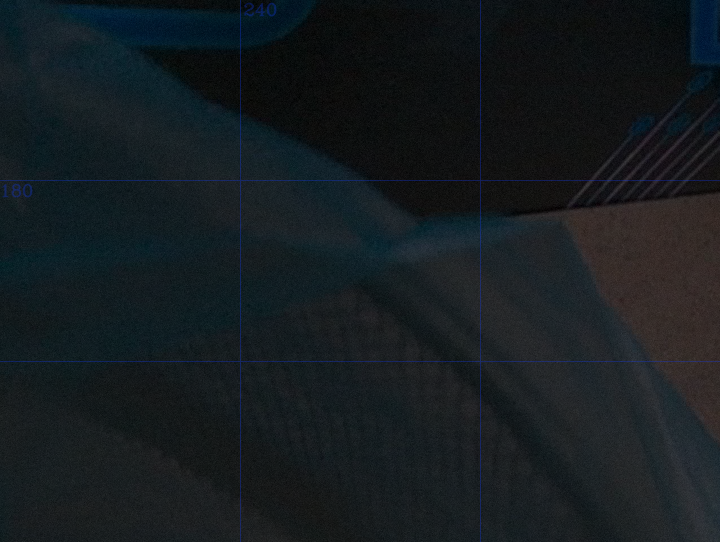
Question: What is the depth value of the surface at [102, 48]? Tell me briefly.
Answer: Estimated at 126 millimeters.

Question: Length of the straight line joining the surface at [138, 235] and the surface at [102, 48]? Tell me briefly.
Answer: About 25 millimeters.

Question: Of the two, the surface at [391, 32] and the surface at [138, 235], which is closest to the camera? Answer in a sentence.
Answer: That would be the surface at [138, 235].

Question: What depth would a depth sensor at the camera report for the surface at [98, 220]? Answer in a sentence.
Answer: The surface at [98, 220] sits about 126 millimeters away.

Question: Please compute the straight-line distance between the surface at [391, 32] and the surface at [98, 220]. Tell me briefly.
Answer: Looks like 276 millimeters.

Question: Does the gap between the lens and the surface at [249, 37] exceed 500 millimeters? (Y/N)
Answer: N

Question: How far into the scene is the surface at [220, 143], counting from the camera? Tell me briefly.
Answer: Depth: 124 millimeters.

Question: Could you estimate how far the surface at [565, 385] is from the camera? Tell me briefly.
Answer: 118 millimeters from the camera.

